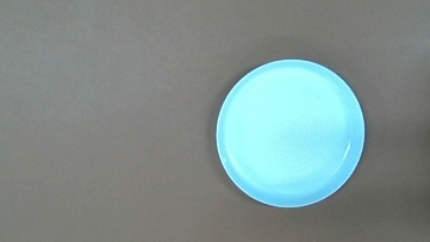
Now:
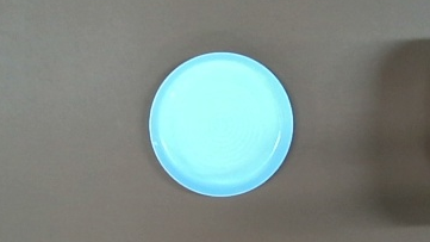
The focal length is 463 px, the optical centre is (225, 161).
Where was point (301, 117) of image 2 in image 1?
[373, 125]
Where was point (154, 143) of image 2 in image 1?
[220, 152]
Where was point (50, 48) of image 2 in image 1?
[117, 56]
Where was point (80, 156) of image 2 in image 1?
[145, 165]
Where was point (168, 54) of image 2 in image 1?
[235, 61]
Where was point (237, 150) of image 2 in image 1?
[305, 160]
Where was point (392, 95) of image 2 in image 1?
out of view
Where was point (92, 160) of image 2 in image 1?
[157, 169]
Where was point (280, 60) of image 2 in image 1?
[351, 66]
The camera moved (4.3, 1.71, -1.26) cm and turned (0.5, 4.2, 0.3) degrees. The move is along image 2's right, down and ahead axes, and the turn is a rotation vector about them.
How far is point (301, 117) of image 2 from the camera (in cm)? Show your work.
In image 1: (373, 125)
Lens distortion: small
Without the rotation = (373, 125) rotated by (-0.5, -4.2, -0.3) degrees = (336, 129)
Disparity in x = 336 − 301 = 35 px
Pixels from centre = 336 − 225 = 111 px
Depth = (focal length × move right − pixels from centre × move ahead) / disparity = (463 × 4.3 − 111 × (-1.26)) / 35 = (1990.9 − (-139.86)) / 35 = 2130.76 / 35 = 60.9 cm
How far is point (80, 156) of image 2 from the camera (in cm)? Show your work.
In image 1: (145, 165)
Lens distortion: small
Without the rotation = (145, 165) rotated by (-0.5, -4.2, -0.3) degrees = (110, 170)
Disparity in x = 110 − 80 = 30 px
Pixels from centre = 110 − 225 = -115 px
Depth = (focal length × move right − pixels from centre × move ahead) / disparity = (463 × 4.3 − (-115) × (-1.26)) / 30 = (1990.9 − 144.9) / 30 = 1846 / 30 = 61.5 cm
